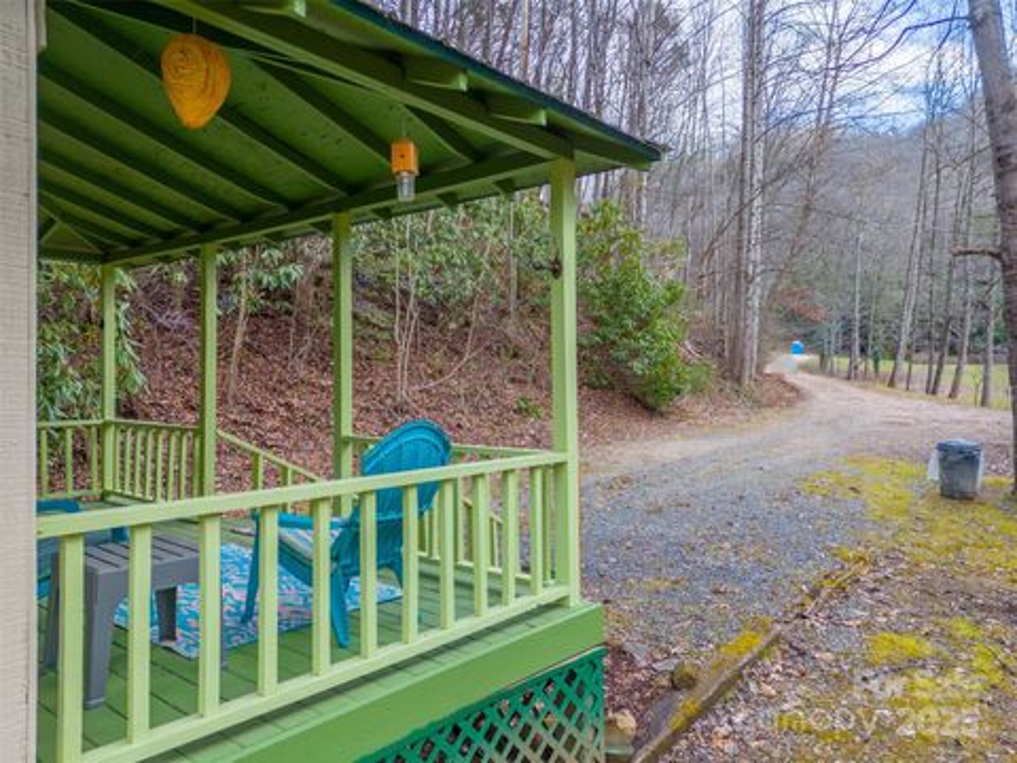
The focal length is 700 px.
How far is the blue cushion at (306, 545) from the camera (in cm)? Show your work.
Opposite edges: (278, 532), (338, 535)
Physical size ≈ 23.2 cm
Size in the image = √((338 − 278)² + (535 − 532)²) = 60 px
Depth = focal length × physical size / size in the image = 700 × 23.2 / 60 = 270.7 cm
